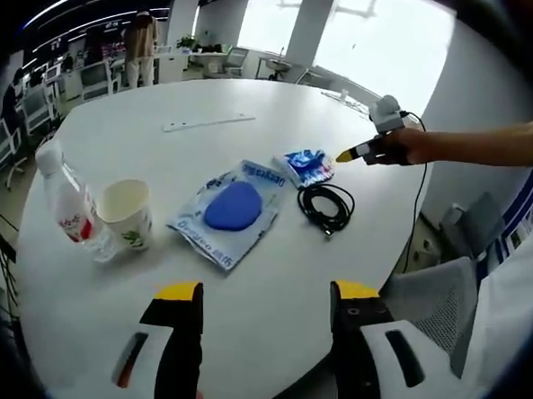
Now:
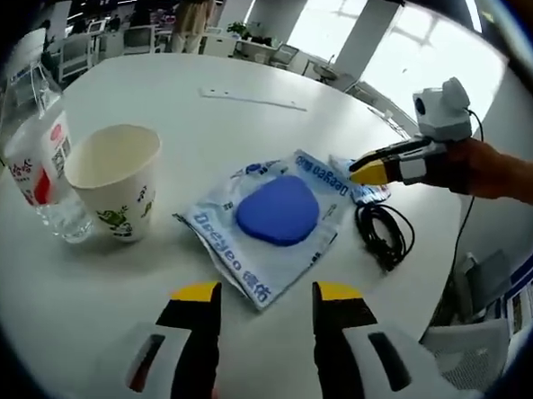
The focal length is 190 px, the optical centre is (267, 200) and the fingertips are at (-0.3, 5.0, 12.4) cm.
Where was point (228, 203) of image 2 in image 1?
[198, 211]
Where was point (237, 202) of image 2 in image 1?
[204, 209]
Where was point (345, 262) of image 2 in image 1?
[289, 234]
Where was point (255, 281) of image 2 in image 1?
[222, 254]
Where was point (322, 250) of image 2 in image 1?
[266, 228]
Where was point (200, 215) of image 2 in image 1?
[181, 222]
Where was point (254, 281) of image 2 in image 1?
[221, 255]
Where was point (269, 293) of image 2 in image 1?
[231, 260]
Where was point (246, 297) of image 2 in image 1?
[216, 264]
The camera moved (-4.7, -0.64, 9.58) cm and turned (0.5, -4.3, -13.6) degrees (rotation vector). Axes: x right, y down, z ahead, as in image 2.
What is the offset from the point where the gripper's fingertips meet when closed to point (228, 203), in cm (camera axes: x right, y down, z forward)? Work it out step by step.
In image 1: (198, 211)
Lens distortion: too large to triangulate
Depth by eye ≈ 17.9 cm
Right of the camera = (x - centre x) · depth / focal length = (228 - 267) · 17.9 / 190 = -3.7 cm
Down from the camera = (y - centre y) · depth / focal length = (203 - 200) · 17.9 / 190 = 0.3 cm
From the fingertips = (right, down, depth) - fingertips = (-3.7, 0.3, 17.9) - (-0.3, 5.0, 12.4) = (-3.4, -4.7, 5.5) cm
Would closing now pinch that exact spot? no
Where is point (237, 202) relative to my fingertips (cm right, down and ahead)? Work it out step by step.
In image 1: (204, 209)
Lens distortion: too large to triangulate
Depth by eye ≈ 18.7 cm
Right of the camera = (x - centre x) · depth / focal length = (237 - 267) · 18.7 / 190 = -3.0 cm
Down from the camera = (y - centre y) · depth / focal length = (202 - 200) · 18.7 / 190 = 0.2 cm
From the fingertips = (right, down, depth) - fingertips = (-3.0, 0.2, 18.7) - (-0.3, 5.0, 12.4) = (-2.7, -4.8, 6.3) cm
Would closing now pinch that exact spot? no
